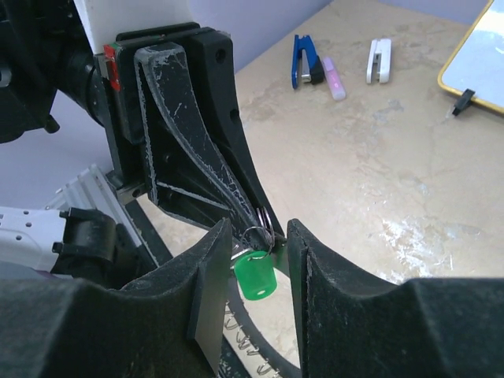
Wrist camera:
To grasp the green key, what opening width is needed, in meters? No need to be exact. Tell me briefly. The real width of the green key is roughly 0.02 meters.
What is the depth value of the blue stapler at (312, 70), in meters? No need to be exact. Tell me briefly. From the lens, the blue stapler at (312, 70) is about 0.61 meters away.
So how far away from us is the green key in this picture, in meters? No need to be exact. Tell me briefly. From where the picture was taken, the green key is about 0.18 meters away.
